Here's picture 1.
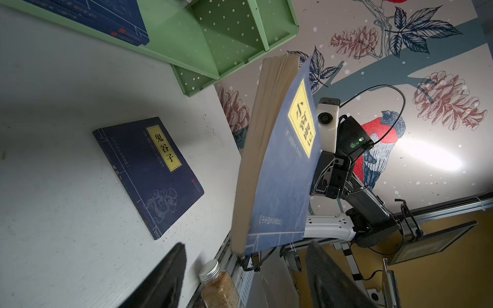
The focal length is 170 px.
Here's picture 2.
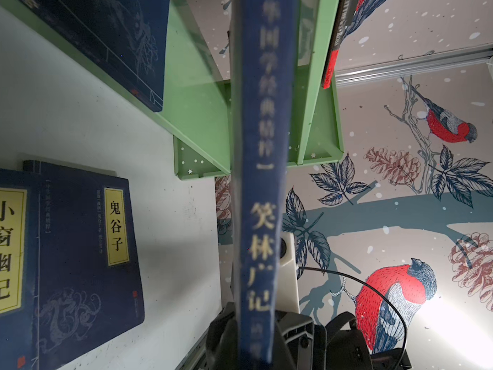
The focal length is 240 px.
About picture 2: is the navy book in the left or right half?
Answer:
Left.
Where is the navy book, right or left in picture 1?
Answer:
Left.
